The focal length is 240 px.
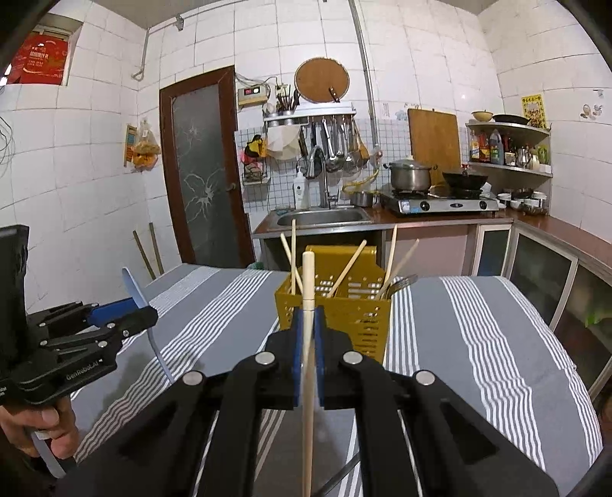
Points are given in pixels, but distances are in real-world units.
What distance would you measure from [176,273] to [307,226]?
616mm

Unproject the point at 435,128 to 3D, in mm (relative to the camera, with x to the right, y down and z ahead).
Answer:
(940, -896, 1362)

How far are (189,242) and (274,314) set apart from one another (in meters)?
1.57

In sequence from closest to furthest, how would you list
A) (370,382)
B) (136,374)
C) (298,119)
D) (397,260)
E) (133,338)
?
(370,382), (136,374), (133,338), (397,260), (298,119)

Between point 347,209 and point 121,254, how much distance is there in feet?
5.23

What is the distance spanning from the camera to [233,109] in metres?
1.37

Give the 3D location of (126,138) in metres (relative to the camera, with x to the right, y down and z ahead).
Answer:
(-1.376, -0.866, 1.250)

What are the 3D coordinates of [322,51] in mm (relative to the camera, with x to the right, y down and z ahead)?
(110, -1408, 1210)

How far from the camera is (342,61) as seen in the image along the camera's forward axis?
1.24m

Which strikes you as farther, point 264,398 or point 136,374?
point 136,374

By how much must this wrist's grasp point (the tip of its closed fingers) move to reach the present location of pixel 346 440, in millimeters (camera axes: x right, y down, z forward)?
(45, 183, 76)

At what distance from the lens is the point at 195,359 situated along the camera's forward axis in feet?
1.12

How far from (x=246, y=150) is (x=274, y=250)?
0.65m

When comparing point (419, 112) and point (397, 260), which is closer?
point (397, 260)

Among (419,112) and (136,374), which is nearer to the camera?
(136,374)

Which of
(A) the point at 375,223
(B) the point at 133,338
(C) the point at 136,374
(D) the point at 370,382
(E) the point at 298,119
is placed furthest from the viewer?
(E) the point at 298,119

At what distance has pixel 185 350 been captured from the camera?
0.36 metres

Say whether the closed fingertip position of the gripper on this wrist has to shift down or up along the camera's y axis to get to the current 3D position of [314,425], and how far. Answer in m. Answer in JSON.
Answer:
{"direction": "down", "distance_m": 0.176}

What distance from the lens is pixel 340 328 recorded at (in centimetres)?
29.3

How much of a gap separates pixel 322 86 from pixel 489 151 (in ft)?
4.41

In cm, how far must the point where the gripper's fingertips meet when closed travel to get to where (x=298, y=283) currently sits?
22.4

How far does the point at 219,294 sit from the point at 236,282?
0.06 metres

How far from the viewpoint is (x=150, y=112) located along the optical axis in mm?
1333

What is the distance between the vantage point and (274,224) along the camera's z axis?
1.22 meters

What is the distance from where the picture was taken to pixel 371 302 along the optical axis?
0.27 m

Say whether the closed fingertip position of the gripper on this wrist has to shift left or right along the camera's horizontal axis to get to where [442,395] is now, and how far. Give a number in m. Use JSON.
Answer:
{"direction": "right", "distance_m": 0.040}

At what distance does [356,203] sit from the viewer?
1.51 metres
